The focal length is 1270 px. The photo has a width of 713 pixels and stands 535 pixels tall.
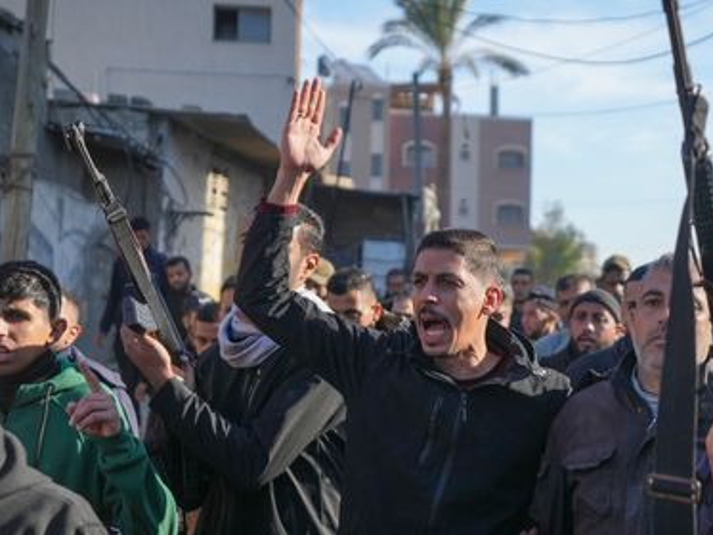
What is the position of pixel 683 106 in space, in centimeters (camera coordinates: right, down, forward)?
(55, -27, 213)

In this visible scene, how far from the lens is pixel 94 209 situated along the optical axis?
65.1 ft

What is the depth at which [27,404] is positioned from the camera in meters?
4.17

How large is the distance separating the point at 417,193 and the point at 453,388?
89.2 feet

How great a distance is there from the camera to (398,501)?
12.5ft

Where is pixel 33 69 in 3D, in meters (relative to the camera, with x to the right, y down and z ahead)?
(-3.00, -1.84, 12.21)

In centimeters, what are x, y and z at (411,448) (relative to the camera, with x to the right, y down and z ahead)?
(17, 55, 385)

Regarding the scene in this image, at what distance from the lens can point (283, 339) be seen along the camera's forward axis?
4.14m

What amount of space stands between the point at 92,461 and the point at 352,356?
0.89 metres

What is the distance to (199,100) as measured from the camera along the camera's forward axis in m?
33.4

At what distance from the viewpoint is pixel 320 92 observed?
4025 mm

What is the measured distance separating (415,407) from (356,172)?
214ft

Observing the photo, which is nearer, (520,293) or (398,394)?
(398,394)

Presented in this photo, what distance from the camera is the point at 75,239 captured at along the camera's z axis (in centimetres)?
1928

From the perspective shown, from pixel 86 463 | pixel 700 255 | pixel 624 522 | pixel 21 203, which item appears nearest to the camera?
pixel 700 255

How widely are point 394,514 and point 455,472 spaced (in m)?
0.23

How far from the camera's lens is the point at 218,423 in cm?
425

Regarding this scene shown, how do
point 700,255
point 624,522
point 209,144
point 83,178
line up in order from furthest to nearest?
point 209,144 > point 83,178 > point 624,522 > point 700,255

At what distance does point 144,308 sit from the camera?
408 centimetres

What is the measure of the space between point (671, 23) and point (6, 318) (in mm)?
2792

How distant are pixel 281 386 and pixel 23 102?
8.38m

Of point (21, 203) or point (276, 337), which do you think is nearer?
point (276, 337)

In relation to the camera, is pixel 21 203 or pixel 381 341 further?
pixel 21 203
